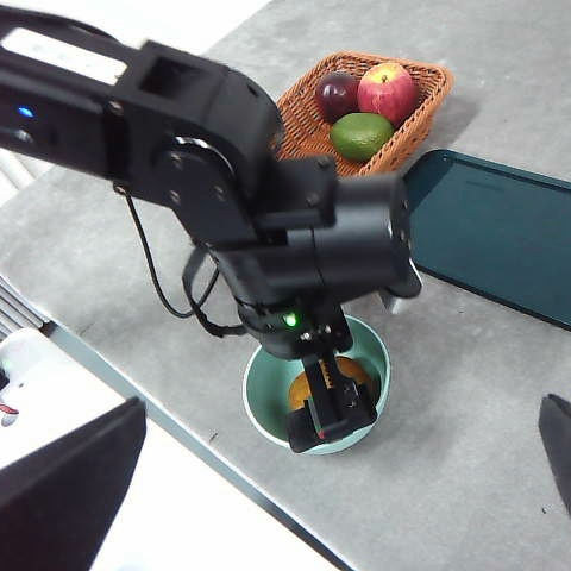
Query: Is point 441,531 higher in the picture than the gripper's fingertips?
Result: no
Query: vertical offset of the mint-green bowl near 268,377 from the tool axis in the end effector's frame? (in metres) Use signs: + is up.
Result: -0.166
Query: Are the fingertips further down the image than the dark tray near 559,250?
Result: yes
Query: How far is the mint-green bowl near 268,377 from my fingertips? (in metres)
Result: 0.340
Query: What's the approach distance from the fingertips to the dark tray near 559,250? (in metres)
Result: 0.381
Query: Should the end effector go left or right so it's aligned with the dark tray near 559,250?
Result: right
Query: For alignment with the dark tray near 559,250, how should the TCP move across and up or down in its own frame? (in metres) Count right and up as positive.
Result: (0.205, -0.082)
